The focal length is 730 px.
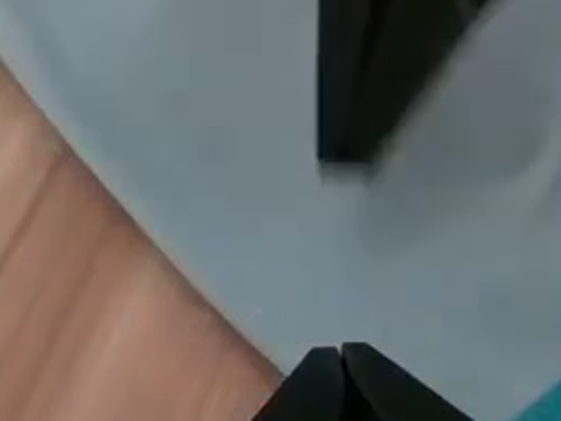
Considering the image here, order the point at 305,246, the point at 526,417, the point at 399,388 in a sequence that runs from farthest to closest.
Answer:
the point at 305,246 > the point at 526,417 > the point at 399,388

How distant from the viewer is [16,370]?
0.150 meters

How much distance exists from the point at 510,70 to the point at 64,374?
0.133 metres

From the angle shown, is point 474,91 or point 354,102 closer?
point 354,102

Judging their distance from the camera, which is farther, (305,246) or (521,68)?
(521,68)

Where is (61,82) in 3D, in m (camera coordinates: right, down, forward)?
(-0.058, -0.034, 0.195)

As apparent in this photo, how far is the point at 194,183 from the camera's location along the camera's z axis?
0.175m

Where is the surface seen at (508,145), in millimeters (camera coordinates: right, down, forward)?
(55, -16, 178)

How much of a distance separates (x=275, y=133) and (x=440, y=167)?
4.1cm

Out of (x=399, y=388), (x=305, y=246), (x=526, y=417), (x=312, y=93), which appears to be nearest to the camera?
(x=399, y=388)

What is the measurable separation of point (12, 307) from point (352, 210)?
0.260 ft

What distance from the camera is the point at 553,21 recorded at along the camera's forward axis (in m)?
0.203

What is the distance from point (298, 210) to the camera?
169 millimetres

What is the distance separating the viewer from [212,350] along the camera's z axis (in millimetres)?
151

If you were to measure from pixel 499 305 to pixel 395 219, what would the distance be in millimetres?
30

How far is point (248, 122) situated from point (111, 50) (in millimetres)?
46

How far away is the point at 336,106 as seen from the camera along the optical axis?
14.2 cm

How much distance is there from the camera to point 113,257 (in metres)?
0.166

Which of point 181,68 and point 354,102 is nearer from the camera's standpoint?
point 354,102

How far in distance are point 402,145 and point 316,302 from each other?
0.157ft

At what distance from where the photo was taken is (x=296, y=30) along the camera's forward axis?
0.201m

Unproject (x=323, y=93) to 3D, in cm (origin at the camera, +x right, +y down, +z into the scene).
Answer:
(0.8, -2.3, 14.3)

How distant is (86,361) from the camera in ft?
0.493
